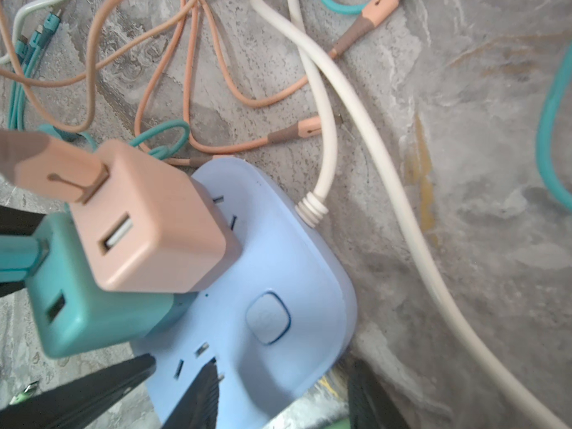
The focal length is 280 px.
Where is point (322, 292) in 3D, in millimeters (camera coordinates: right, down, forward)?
(12, 25, 98)

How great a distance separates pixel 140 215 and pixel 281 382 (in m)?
0.070

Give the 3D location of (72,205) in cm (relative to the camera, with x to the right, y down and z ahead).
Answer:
(-6.5, -0.2, 8.2)

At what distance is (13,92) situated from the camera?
0.898 ft

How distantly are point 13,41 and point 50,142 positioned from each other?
33.9cm

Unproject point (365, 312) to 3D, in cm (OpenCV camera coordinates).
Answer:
(3.3, 3.9, 12.0)

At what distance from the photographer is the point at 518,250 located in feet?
0.341

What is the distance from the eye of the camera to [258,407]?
99 mm

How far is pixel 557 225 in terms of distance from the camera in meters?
0.101

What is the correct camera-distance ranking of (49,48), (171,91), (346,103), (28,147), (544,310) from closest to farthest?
(28,147), (544,310), (346,103), (171,91), (49,48)

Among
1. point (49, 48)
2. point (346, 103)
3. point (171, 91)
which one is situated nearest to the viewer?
point (346, 103)

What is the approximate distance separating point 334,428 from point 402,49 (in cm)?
15.7

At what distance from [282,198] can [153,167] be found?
4.8 cm

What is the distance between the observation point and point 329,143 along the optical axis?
0.125 m

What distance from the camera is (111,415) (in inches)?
6.44

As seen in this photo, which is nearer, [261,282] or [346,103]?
[261,282]

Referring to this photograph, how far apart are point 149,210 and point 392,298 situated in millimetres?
97

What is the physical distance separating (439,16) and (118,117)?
209mm

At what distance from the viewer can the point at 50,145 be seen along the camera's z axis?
0.067 meters

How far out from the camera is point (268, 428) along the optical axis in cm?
12.6

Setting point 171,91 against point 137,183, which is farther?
point 171,91

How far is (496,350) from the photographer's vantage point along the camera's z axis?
10.2 centimetres

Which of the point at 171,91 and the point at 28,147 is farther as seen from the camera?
the point at 171,91
